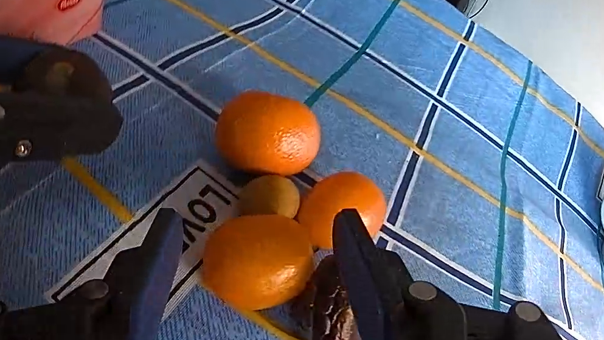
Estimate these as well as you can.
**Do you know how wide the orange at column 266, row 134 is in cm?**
4.6 cm

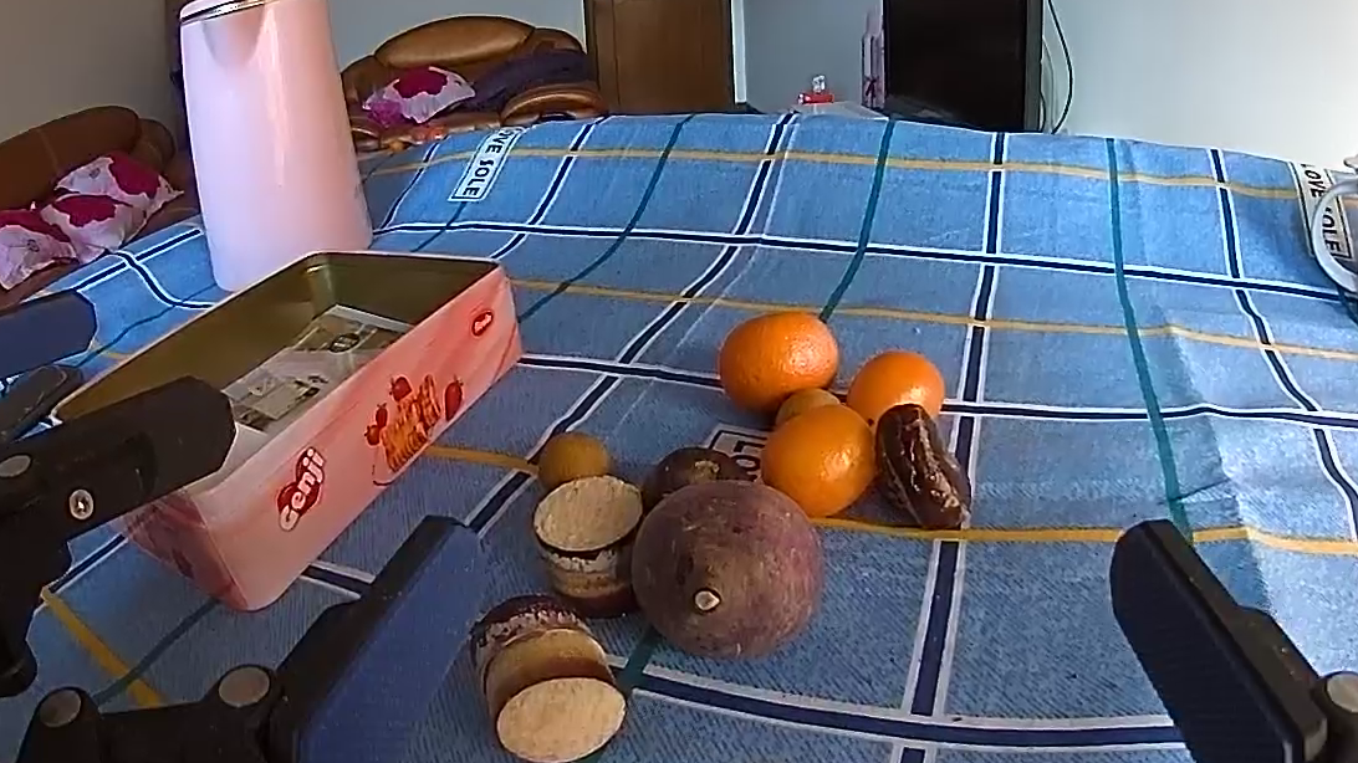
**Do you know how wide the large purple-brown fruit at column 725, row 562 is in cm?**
4.9 cm

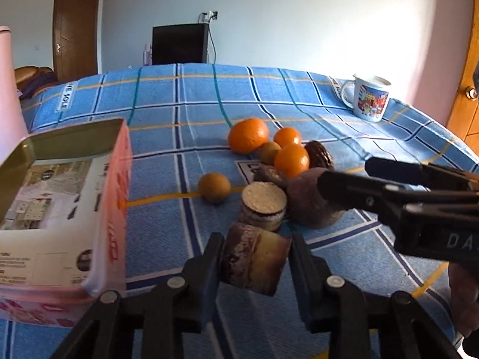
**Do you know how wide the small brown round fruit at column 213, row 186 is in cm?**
2.5 cm

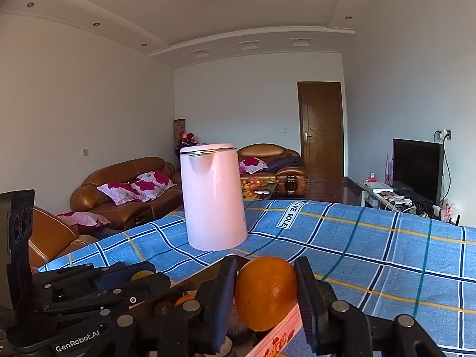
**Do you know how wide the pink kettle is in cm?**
12.3 cm

